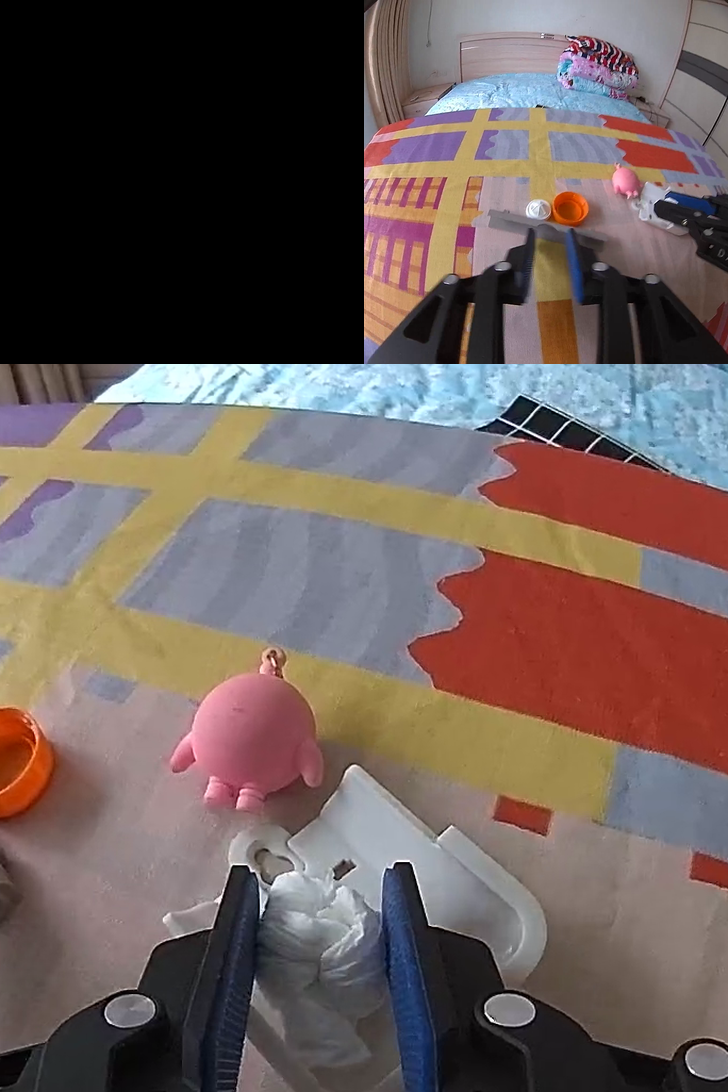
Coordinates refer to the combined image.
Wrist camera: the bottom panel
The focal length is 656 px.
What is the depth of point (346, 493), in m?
0.228
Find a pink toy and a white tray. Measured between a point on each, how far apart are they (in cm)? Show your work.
Pink toy: at (251, 739), depth ≈ 14.5 cm
White tray: at (472, 880), depth ≈ 11.8 cm
Gap across the image ≈ 5.1 cm
Depth gap = 14.5 - 11.8 = 2.7 cm
Total distance = √(gap across the image² + depth gap²) = √(5.1² + 2.7²) = 5.8 cm
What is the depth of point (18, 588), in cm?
21.6
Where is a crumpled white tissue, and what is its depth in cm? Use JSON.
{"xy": [318, 955], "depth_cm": 11.2}
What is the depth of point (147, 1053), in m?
0.073
